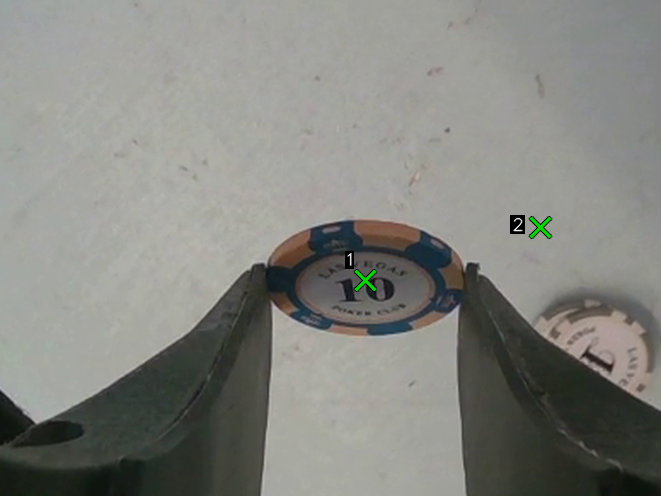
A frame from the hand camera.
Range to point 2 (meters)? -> 0.266
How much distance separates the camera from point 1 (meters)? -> 0.142
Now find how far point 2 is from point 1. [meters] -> 0.143
